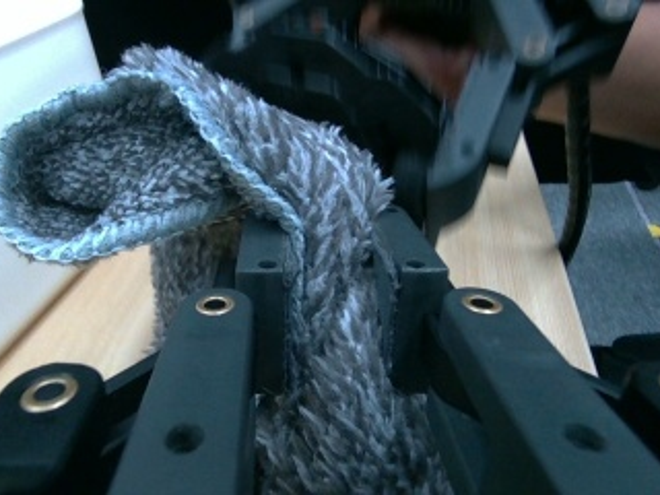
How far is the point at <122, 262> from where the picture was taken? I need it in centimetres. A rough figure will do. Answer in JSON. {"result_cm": 30}
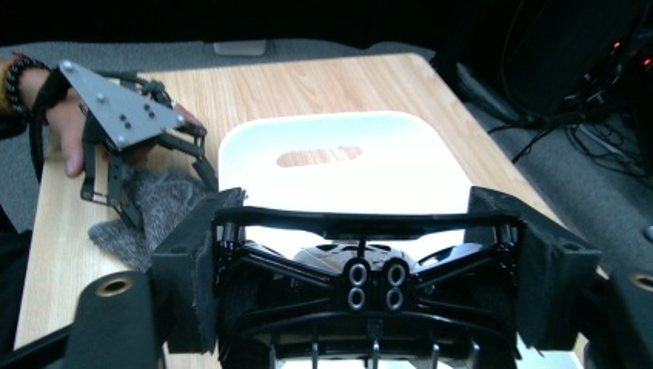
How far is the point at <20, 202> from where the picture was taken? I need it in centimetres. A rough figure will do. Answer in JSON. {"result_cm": 103}
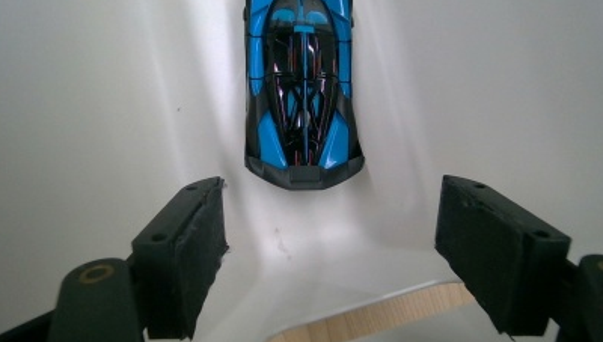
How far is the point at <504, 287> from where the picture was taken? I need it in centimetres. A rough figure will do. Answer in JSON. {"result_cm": 8}
